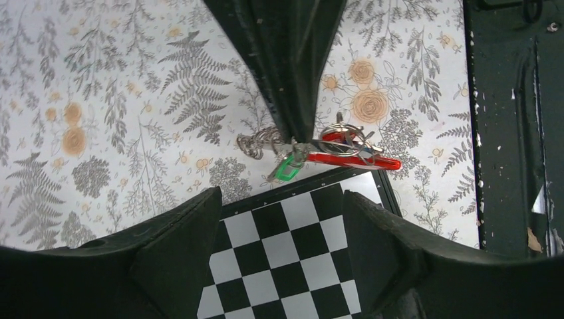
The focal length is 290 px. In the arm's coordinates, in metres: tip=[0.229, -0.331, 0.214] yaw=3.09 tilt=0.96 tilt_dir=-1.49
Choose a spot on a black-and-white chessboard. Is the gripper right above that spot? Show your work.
Black-and-white chessboard: at (281, 275)
Where the gripper would land: (311, 190)
Gap right in the picture ≈ -0.036 m
Gap up in the picture ≈ -0.097 m
Picture right, in the arm's axes = (cos(yaw), sin(yaw)) = (cos(3.09), sin(3.09)) = (-0.999, 0.052)
Picture up, in the arm's axes = (-sin(yaw), cos(yaw)) = (-0.052, -0.999)
Move = gap right × picture right + gap up × picture up = -0.036 × (-0.999, 0.052) + (-0.097) × (-0.052, -0.999) = (0.041, 0.095) m
Target = tip + move = (0.229, -0.331) + (0.041, 0.095) = (0.270, -0.236) m
Length of the move = √(0.041² + 0.095²) = 0.103 m
Lined up (within 0.02 m)? 0.103 ≥ 0.02, so no
